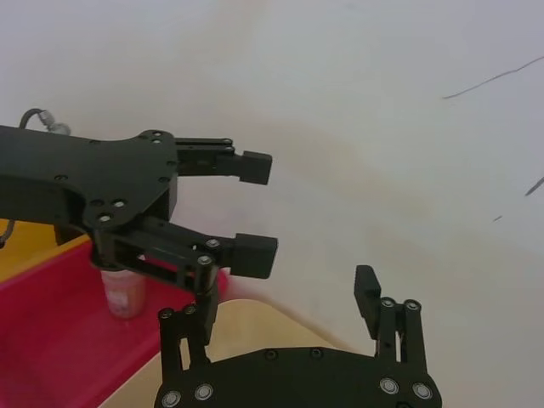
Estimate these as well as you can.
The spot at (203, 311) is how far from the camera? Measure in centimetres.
14.5 centimetres
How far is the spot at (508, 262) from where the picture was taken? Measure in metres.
0.242 metres
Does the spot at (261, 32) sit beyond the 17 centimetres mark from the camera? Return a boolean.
true
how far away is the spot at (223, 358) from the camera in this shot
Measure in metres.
0.398 metres
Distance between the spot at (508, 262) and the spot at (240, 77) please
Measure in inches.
10.5 inches
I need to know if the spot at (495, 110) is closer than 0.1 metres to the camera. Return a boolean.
false
